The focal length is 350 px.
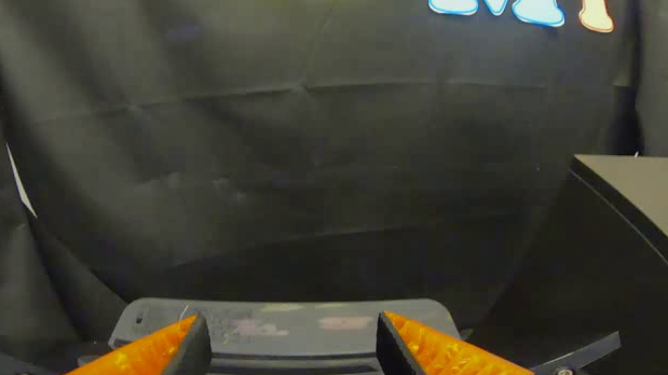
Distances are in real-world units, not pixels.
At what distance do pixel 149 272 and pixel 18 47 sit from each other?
1.996 ft

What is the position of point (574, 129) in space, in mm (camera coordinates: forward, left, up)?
(801, -671, 173)

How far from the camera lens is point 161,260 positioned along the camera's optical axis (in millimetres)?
695

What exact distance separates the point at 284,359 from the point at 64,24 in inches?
25.95

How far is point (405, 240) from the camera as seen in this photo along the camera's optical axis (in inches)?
33.58

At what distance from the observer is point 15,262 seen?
0.466m

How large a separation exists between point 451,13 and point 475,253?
2.324 ft

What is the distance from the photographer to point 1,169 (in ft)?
1.426

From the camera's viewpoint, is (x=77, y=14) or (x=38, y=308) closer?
(x=77, y=14)

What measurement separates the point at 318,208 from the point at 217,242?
0.236 meters

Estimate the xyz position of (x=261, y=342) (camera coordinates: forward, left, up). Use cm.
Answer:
(31.9, 6.9, -18.0)

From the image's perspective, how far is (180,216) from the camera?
2.193 feet

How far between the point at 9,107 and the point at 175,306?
0.510 m

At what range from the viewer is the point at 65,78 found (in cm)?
45.3

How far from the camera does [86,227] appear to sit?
1.947ft

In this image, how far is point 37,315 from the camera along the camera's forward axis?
50.3 cm

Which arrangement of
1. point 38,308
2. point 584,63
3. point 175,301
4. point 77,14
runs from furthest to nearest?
point 584,63 → point 38,308 → point 77,14 → point 175,301

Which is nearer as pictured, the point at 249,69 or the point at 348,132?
the point at 249,69

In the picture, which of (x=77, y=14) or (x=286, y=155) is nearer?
(x=77, y=14)

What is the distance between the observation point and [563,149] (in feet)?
2.697

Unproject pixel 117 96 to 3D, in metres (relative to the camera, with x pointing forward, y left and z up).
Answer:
(0.519, 0.379, 0.184)

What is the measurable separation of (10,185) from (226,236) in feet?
1.563

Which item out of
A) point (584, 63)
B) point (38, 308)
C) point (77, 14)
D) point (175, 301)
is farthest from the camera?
point (584, 63)
